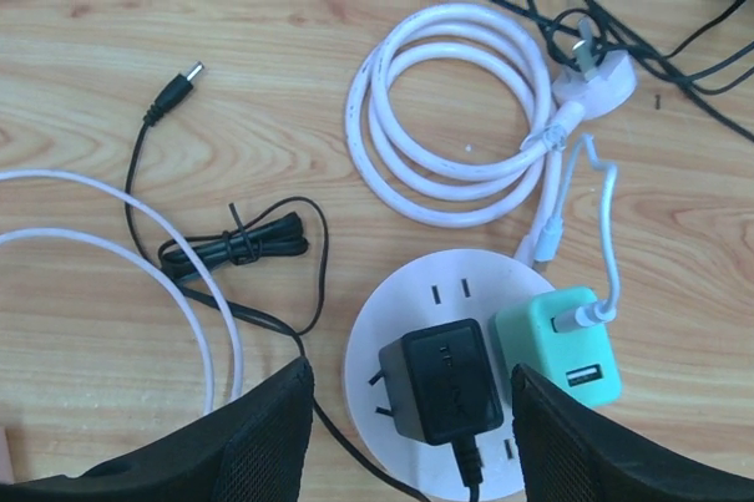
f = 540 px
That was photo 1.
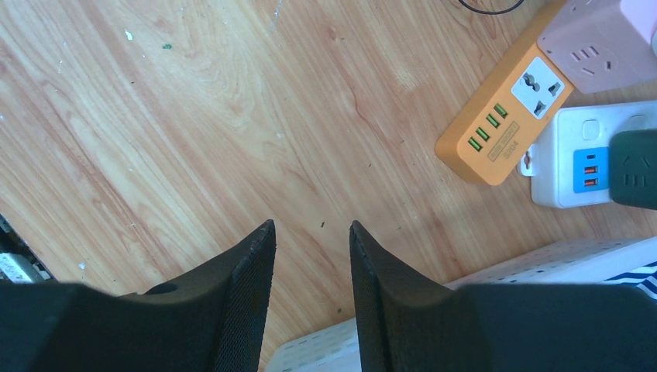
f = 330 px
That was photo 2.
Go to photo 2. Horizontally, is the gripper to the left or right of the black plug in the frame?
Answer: left
